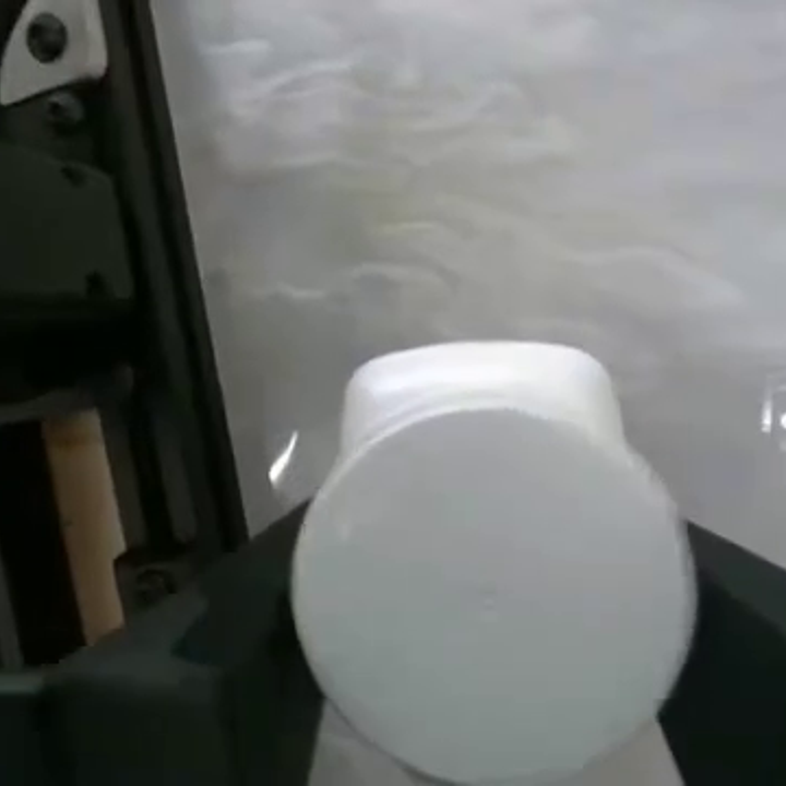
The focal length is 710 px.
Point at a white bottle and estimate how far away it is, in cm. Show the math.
Pixel: (492, 581)
Edge pixels: (295, 564), (688, 564)
Size in pixels = 688 - 295 = 393 px
Real size ≈ 3.9 cm
Depth = focal length × real size / size in pixels = 710 × 3.9 / 393 = 7.0 cm
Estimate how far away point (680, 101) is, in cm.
15.6
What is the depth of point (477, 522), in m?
0.070
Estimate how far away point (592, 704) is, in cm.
7.1
